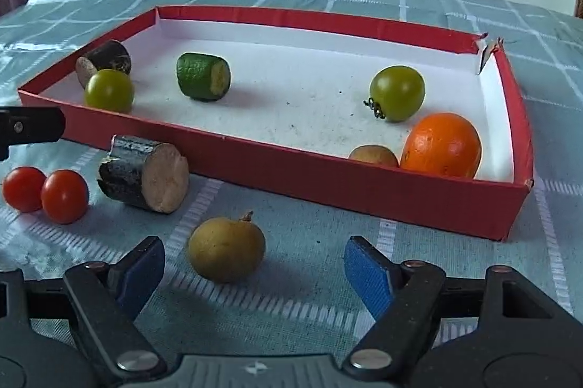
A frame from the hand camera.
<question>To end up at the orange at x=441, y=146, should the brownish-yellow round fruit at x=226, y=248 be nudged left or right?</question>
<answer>Right</answer>
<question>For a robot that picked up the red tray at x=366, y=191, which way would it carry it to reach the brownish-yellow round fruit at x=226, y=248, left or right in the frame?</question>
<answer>Left</answer>
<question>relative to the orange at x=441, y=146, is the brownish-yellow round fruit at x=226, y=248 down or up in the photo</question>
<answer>Down</answer>
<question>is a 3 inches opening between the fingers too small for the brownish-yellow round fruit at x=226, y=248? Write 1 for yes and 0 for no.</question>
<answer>0</answer>
